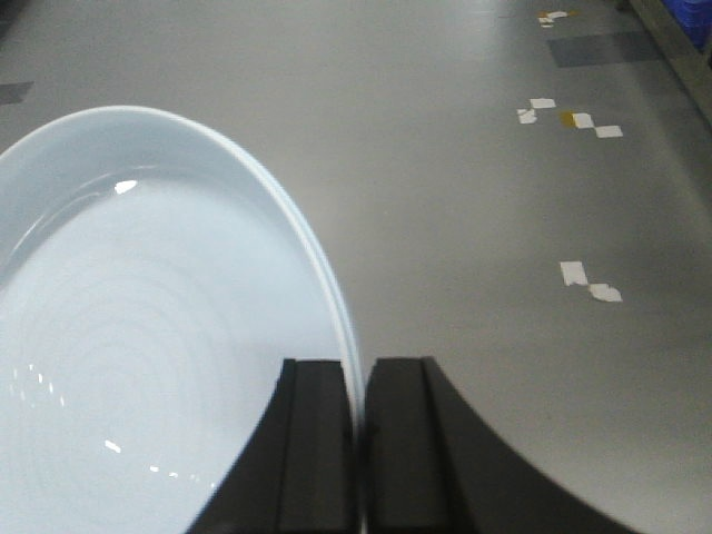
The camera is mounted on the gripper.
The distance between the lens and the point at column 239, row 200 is 151 millimetres.
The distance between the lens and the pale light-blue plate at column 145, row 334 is 164 millimetres.
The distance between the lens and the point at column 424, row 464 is 86 millimetres.
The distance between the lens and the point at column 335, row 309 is 118 millimetres.
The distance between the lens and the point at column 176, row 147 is 152 millimetres.
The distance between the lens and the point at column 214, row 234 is 157 millimetres.
